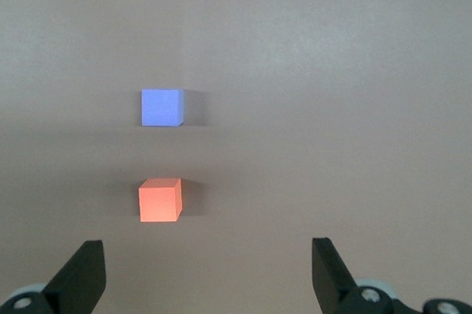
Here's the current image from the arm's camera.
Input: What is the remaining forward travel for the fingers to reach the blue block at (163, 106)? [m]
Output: about 0.425 metres
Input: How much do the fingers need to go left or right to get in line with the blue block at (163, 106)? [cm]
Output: left: 9.8 centimetres
